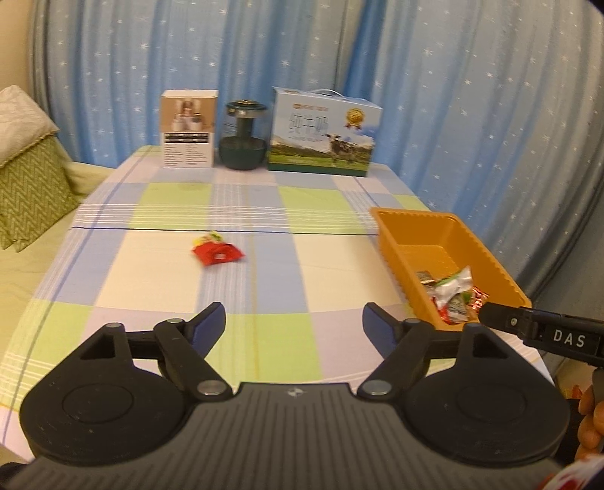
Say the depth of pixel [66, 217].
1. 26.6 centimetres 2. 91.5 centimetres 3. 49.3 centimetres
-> 2.
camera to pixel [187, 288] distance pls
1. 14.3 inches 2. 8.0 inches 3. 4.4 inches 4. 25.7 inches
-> 1.
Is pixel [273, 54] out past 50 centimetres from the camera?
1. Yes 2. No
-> 1.
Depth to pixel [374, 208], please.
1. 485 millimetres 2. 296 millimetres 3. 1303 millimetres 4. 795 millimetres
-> 1.
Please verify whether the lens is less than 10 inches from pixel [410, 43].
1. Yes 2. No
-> 2.
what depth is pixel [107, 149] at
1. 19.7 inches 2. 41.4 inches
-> 2.
